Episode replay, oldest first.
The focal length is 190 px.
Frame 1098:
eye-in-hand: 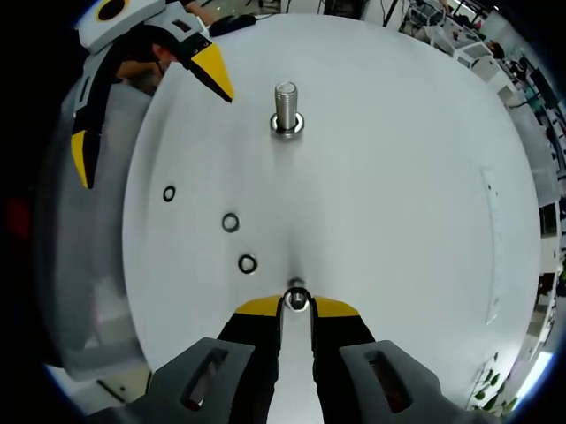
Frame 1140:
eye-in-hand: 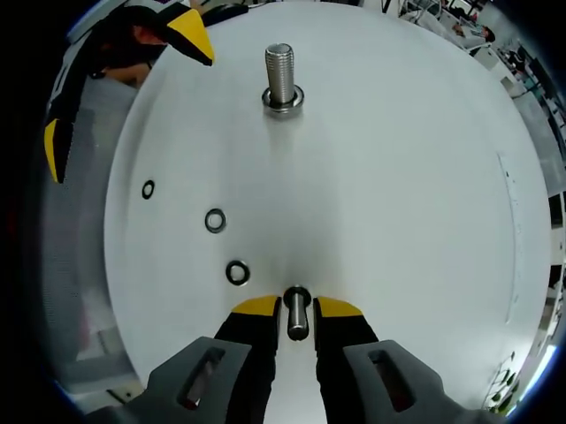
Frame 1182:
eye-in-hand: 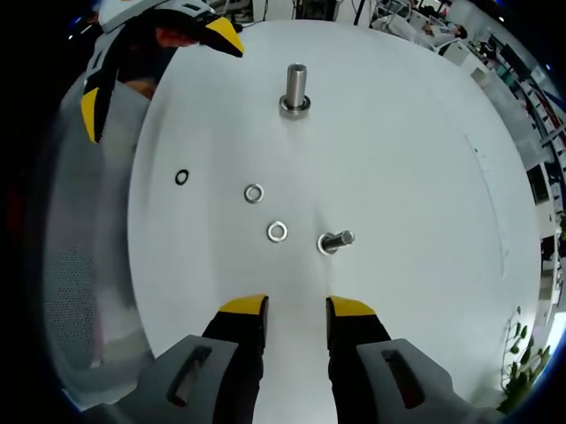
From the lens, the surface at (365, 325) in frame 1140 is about 6.9 cm away.
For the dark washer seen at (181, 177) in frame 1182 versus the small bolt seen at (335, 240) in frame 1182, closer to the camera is the small bolt.
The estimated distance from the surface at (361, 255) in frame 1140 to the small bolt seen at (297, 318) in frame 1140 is 7.1 cm.
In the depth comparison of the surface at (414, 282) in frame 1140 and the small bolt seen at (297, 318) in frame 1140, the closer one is the small bolt seen at (297, 318) in frame 1140.
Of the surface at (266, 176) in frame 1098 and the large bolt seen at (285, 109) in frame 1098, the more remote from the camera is the surface at (266, 176) in frame 1098.
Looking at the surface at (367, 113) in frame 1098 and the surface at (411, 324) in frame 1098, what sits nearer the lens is the surface at (411, 324) in frame 1098.
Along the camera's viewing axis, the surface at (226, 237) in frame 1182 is 16.7 cm out.
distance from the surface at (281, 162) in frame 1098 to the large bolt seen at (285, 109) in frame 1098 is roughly 5.6 cm
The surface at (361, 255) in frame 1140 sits 13.1 cm from the camera.
